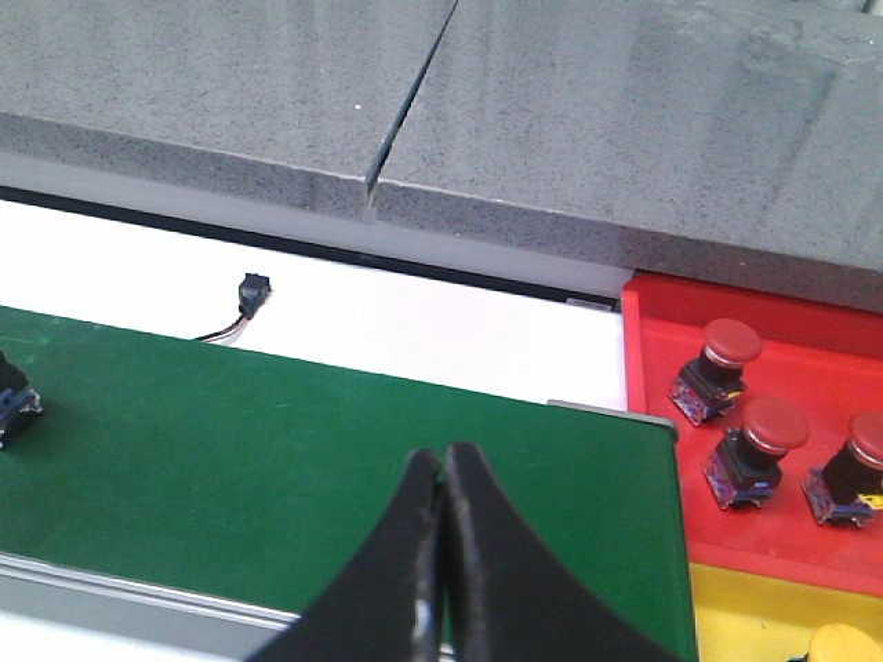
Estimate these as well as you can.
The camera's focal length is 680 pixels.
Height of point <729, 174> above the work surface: 0.096 m
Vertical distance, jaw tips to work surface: 0.284 m
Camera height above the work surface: 0.387 m
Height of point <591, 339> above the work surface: 0.000 m
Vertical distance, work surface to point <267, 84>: 0.094 m
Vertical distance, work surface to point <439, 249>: 0.029 m
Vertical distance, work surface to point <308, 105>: 0.095 m
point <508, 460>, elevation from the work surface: 0.071 m
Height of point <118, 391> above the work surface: 0.072 m
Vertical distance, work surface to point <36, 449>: 0.071 m
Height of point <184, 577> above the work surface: 0.070 m
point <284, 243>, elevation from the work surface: 0.000 m
